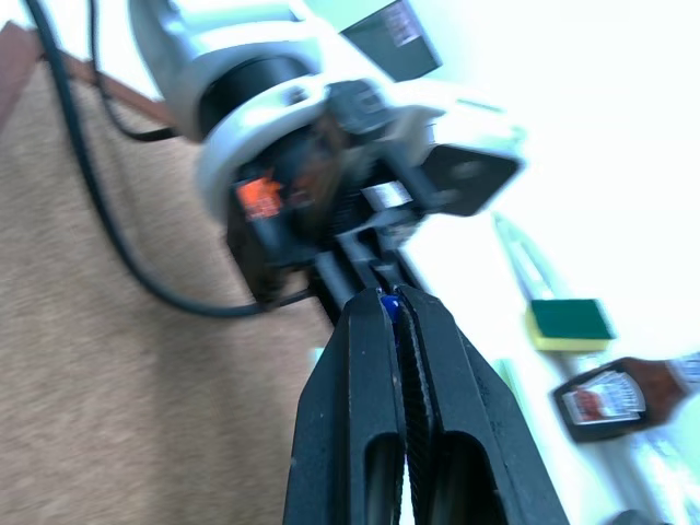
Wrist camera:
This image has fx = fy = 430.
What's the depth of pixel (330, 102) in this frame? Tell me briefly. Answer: The range from the camera to pixel (330, 102) is 9.7 cm.
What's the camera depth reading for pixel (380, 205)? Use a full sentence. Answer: From the look of it, pixel (380, 205) is 11.7 cm from the camera.
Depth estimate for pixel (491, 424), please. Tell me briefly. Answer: Looking through the camera, pixel (491, 424) is about 6.2 cm away.
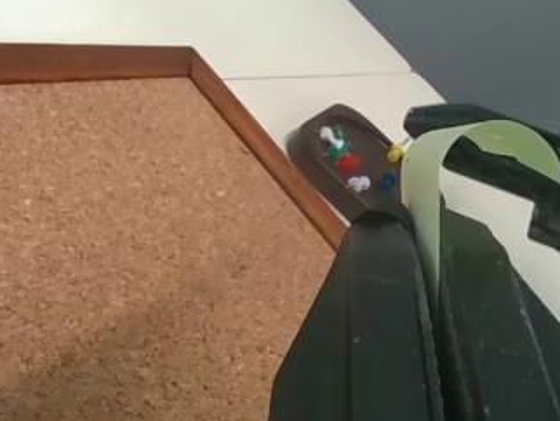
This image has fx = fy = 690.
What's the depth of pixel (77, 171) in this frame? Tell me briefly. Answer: The range from the camera to pixel (77, 171) is 22.7 cm.
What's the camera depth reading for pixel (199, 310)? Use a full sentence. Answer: From the look of it, pixel (199, 310) is 21.6 cm from the camera.
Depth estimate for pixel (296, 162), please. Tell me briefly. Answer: Looking through the camera, pixel (296, 162) is about 34.1 cm away.
